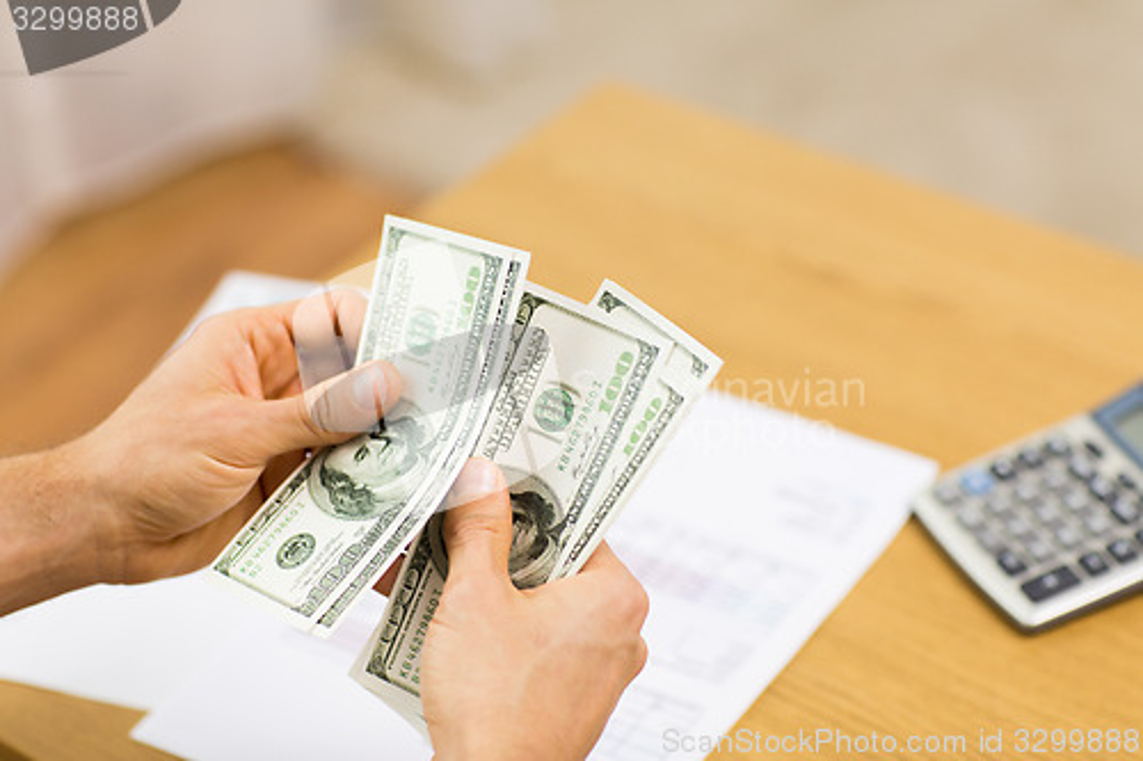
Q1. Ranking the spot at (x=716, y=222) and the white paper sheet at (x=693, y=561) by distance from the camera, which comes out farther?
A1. the spot at (x=716, y=222)

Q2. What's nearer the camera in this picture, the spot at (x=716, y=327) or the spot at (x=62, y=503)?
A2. the spot at (x=62, y=503)

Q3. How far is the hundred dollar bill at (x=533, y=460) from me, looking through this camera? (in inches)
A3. about 27.0 in

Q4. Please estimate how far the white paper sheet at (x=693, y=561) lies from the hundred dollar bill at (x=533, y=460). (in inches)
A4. about 4.3 in

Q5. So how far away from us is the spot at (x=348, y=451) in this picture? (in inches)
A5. about 27.9 in

